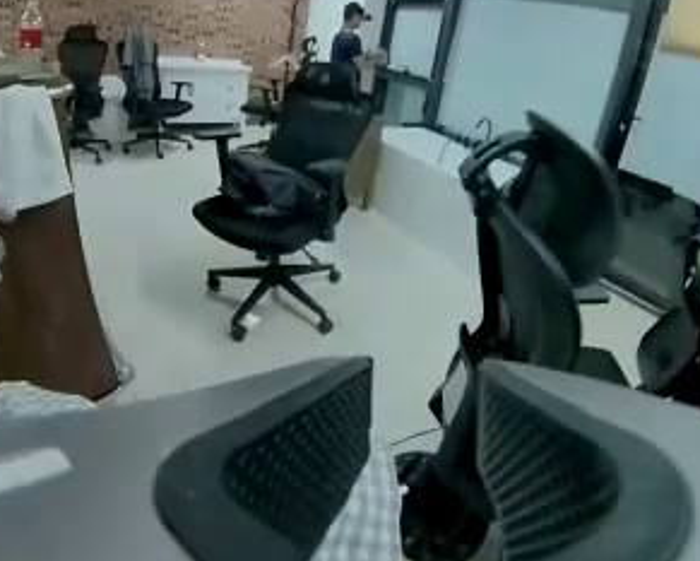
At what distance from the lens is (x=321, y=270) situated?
1.989 metres

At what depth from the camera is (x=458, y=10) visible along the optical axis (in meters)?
2.461

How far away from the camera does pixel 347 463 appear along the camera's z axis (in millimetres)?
117

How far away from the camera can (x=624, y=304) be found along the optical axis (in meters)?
2.061

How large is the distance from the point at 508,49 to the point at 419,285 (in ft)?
6.356

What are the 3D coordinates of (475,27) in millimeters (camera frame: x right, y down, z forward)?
(981, -2054, 2387)

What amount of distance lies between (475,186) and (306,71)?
59.47 inches

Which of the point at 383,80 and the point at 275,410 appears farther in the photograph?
the point at 383,80

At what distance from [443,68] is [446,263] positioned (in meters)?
1.844

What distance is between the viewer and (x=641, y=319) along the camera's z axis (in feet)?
6.365

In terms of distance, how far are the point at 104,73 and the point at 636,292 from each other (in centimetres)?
534.7

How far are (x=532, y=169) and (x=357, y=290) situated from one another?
1593 millimetres

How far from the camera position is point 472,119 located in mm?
2723

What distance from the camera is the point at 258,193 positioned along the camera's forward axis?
141.8 cm

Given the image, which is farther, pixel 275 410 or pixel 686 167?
pixel 686 167

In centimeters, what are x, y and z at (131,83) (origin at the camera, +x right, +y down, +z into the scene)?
(-212.7, -168.0, 292.2)

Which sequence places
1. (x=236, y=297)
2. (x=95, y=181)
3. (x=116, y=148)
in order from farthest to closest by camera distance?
(x=116, y=148), (x=95, y=181), (x=236, y=297)

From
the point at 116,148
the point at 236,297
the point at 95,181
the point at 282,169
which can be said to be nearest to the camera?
the point at 282,169

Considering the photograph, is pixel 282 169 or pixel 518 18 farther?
pixel 518 18

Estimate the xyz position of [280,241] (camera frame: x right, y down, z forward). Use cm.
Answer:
(-26.4, -13.9, 139.2)

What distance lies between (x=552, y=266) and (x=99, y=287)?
2.025 meters

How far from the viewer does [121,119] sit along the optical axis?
10.437 ft

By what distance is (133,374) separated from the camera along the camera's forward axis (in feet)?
3.957
